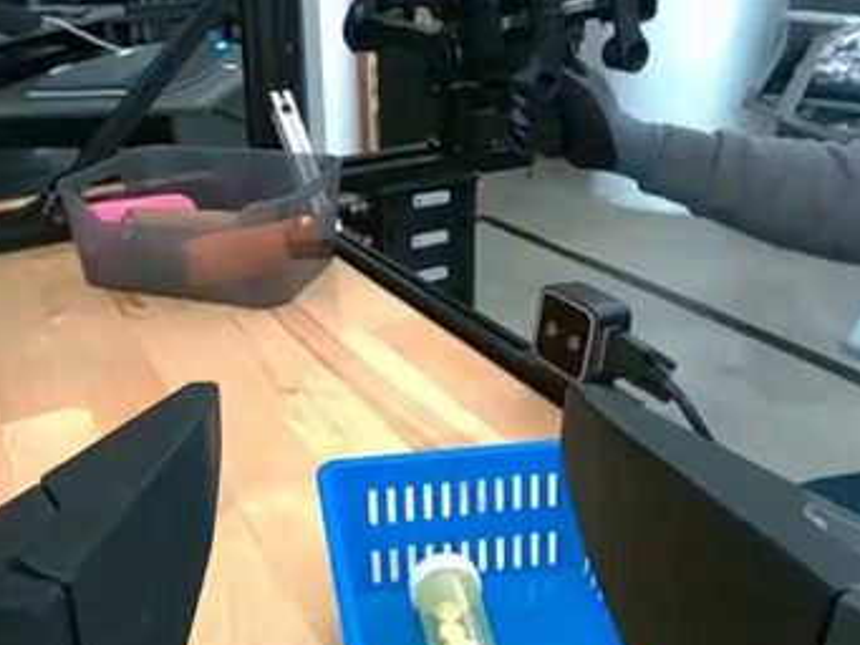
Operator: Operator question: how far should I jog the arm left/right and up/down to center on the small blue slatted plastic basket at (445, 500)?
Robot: Right by 4.6 cm, down by 14.9 cm.
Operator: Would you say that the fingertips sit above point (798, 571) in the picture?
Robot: Yes.
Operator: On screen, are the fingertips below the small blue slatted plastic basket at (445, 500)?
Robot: No.
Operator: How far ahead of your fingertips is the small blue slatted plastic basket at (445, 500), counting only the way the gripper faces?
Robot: 19.2 cm.
